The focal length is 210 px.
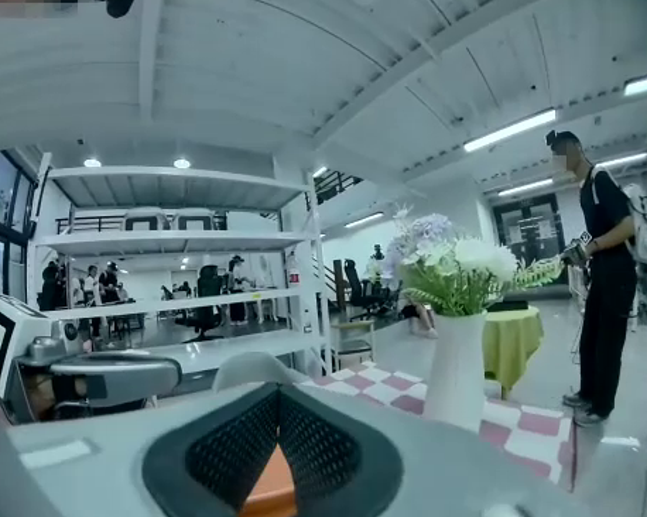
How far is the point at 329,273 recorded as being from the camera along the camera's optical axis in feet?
17.370

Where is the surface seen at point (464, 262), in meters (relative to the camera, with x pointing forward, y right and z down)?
(0.236, 0.165, 0.002)

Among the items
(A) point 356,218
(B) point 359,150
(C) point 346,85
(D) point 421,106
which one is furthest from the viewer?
(A) point 356,218

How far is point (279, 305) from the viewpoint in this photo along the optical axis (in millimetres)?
4350

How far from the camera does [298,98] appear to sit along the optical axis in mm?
1968

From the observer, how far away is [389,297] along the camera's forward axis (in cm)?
399.0

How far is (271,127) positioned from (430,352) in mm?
3492

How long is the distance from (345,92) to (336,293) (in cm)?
386.0

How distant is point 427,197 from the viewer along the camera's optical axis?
14.872 feet

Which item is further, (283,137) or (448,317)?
(283,137)

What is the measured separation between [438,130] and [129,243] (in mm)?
3708

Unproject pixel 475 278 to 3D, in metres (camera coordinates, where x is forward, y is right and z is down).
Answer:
(0.237, 0.182, 0.021)

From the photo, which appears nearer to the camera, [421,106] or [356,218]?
[421,106]

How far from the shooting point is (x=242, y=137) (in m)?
2.076

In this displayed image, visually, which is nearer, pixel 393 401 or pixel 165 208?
pixel 393 401

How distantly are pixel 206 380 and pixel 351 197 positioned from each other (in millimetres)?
4518

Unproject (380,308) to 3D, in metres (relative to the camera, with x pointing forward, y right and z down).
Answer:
(4.001, 1.101, 0.932)

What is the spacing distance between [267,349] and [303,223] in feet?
4.286

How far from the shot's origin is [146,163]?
2.255 meters

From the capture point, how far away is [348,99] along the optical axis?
2.087 m

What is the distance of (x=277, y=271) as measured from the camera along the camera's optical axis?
457.3 cm

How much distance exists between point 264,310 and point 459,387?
4.509 metres

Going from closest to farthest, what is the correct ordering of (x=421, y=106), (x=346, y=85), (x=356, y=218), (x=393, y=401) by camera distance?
1. (x=393, y=401)
2. (x=346, y=85)
3. (x=421, y=106)
4. (x=356, y=218)
